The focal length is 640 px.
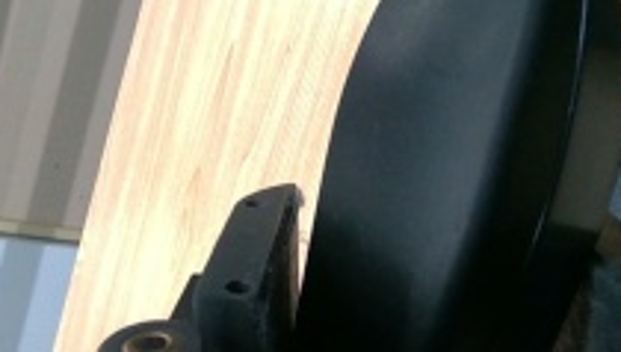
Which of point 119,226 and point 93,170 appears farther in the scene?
point 93,170

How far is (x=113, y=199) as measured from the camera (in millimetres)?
485

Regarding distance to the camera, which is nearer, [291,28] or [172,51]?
[291,28]

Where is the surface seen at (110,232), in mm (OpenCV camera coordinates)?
(-145, 41, 475)

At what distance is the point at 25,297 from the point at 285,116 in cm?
130.4

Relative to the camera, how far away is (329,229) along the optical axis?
0.279 feet

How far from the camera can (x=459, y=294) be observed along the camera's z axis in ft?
0.204

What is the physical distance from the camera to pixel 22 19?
4.569ft

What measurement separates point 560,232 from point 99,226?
1.551 ft

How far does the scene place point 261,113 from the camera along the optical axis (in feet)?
1.049

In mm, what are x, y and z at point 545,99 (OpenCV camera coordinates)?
(23, -8, 63)

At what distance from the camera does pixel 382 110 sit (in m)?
0.078

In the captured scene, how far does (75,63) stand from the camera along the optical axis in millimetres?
1473

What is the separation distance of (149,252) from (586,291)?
1.192ft

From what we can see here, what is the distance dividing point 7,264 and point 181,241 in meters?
1.182

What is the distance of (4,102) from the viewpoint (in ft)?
4.582

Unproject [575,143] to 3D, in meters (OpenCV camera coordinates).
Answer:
(0.027, -0.003, 0.064)

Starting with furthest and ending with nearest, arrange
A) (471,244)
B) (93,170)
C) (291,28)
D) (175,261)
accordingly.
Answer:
(93,170) → (175,261) → (291,28) → (471,244)

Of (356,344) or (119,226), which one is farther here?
(119,226)

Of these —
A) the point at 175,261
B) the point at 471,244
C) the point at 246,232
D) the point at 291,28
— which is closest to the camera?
the point at 471,244

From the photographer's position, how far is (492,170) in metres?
0.062
